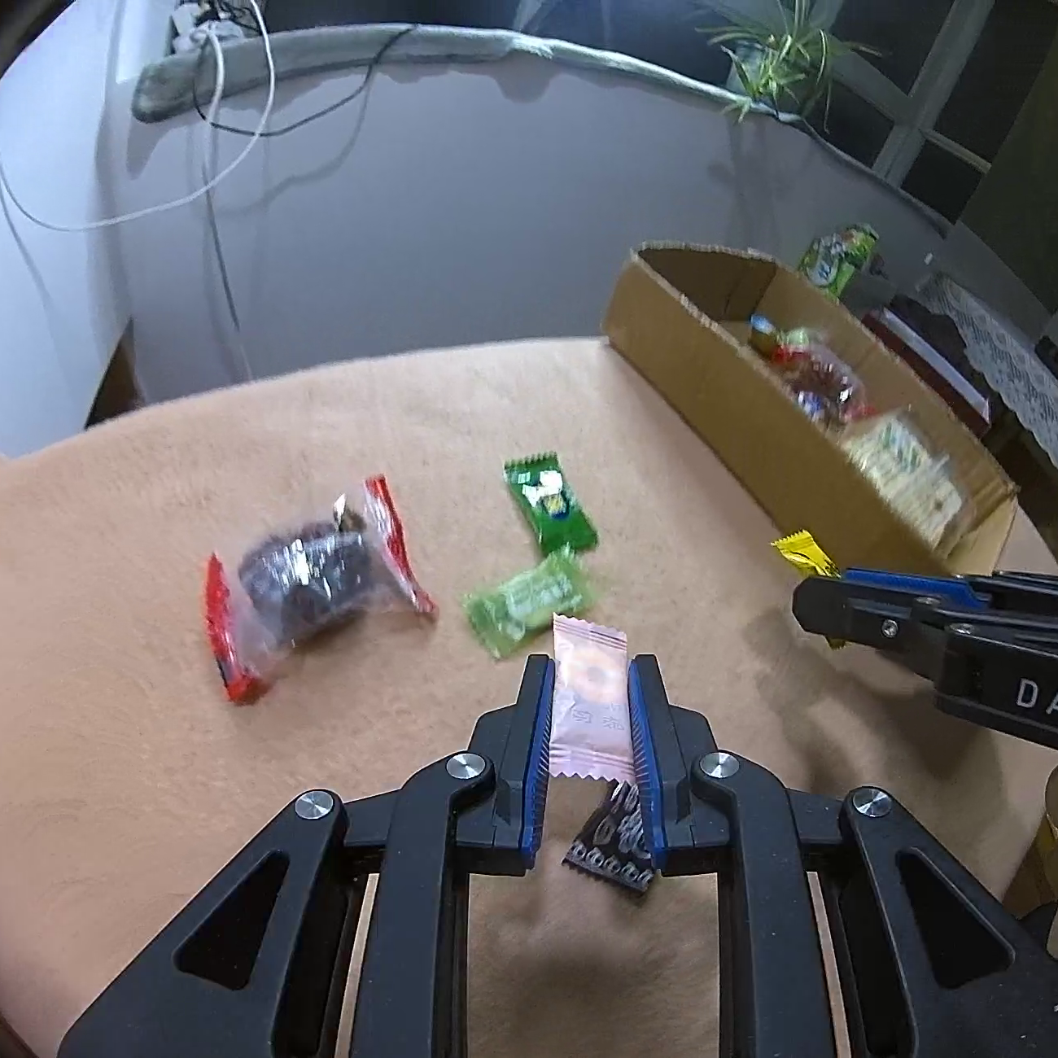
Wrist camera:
How far does the camera sit from the dark green packet at column 549, row 501?
(a) 20 cm
(b) 14 cm
Answer:
a
Could a parallel gripper set to 5 cm close around the light green candy?
(a) No
(b) Yes
Answer:
b
Straight-line distance, the pink candy packet at column 592, row 706 to the light green candy at column 533, row 598?
(a) 13 cm
(b) 7 cm
(c) 22 cm
(d) 4 cm
Answer:
b
For my depth test, please say which of the black patterned packet at column 614, row 837 and the light green candy is the farther object.
(a) the black patterned packet
(b) the light green candy
Answer:
b
